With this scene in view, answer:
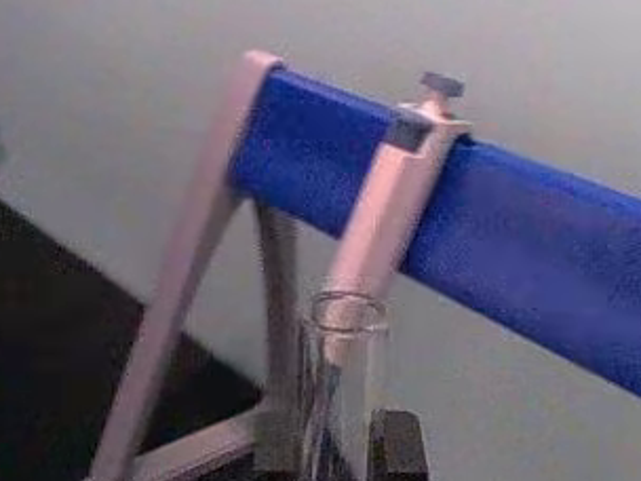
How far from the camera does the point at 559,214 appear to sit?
1.116ft

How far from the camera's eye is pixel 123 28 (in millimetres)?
697

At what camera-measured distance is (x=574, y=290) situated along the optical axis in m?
0.333

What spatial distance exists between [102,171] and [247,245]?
0.196 m

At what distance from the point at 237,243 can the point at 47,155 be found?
27.7cm

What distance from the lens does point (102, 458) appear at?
1.636ft

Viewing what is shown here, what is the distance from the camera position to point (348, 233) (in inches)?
14.44

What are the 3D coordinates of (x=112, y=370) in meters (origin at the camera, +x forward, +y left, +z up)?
(0.631, 0.157, -0.097)

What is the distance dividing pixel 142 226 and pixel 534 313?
45.8cm

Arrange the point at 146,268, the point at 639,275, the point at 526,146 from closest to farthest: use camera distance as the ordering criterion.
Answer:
the point at 639,275 < the point at 526,146 < the point at 146,268

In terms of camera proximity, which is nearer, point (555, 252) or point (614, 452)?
point (555, 252)

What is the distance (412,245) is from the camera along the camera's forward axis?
37.9cm

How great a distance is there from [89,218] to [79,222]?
0.019m

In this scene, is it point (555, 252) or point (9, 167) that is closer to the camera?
point (555, 252)

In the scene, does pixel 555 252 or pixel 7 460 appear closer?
pixel 555 252

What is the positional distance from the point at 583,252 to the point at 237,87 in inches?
8.20

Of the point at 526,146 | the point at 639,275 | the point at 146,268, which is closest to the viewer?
the point at 639,275

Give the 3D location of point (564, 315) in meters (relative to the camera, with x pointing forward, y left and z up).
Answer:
(0.336, -0.097, -0.029)

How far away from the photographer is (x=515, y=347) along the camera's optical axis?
50.0 centimetres

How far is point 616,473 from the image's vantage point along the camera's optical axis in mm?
473

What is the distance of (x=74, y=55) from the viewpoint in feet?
2.469

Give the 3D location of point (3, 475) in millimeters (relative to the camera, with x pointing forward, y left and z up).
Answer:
(506, 191, -141)

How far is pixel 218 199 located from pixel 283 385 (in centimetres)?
18.7
